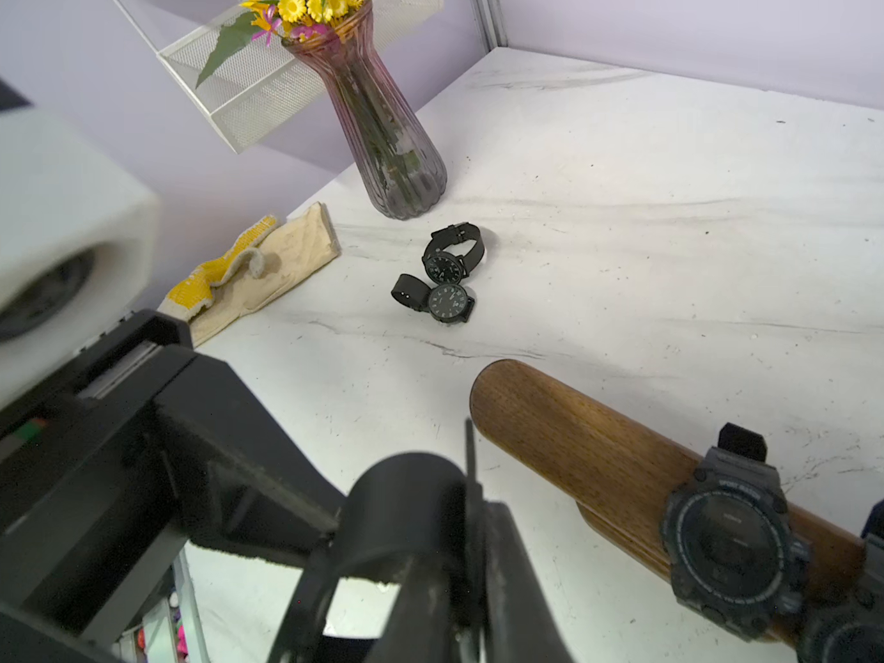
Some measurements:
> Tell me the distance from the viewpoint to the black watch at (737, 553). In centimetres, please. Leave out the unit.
17.5
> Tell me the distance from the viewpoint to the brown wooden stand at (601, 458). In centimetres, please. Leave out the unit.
22.3
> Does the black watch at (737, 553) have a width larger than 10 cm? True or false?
False.
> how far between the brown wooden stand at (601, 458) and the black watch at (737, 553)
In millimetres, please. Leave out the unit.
65
